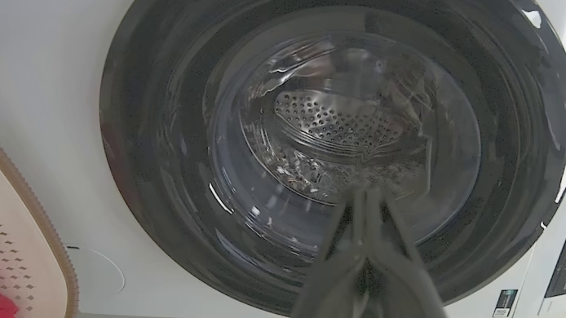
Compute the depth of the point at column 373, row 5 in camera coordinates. 32.9 cm
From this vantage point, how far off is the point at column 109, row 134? 43.5 cm
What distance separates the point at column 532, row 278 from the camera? 51.8 cm
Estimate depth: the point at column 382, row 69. 39.6 cm
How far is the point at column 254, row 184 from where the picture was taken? 50.9 cm
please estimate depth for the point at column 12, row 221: 49.0 cm
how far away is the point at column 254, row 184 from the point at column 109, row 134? 16.3 cm
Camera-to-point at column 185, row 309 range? 64.1 cm
